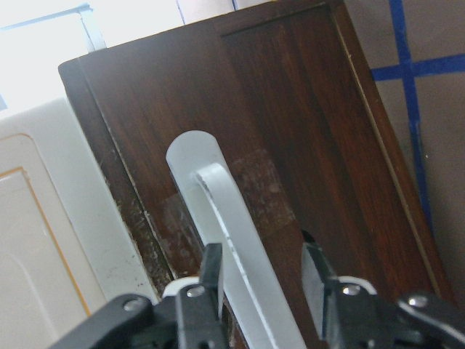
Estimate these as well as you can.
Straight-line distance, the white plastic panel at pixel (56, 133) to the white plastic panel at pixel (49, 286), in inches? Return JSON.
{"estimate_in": 3.6}
